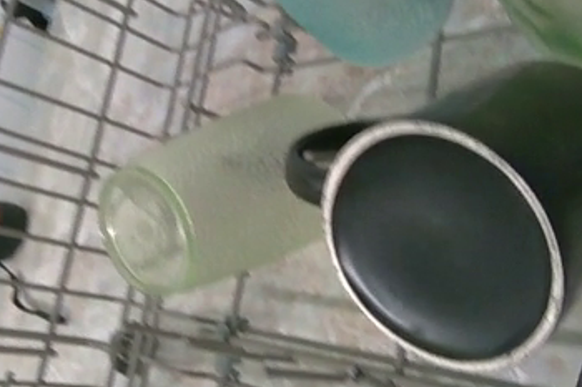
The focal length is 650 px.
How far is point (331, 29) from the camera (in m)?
0.29
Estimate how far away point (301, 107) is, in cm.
31.6
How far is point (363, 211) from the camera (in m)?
0.21
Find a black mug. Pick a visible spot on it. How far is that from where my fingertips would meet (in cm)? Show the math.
Where the fingertips would meet: at (263, 371), depth ≈ 9.5 cm
Black mug: at (478, 208), depth ≈ 18.3 cm
Forward = object depth − fingertip depth = 18.3 − 9.5 = 8.8 cm
Right of the fingertips ≈ 6.2 cm
Down from the fingertips ≈ -1.4 cm
Distance = √(forward² + right² + down²) = √(8.8² + 6.2² + (-1.4)²) = 10.9 cm
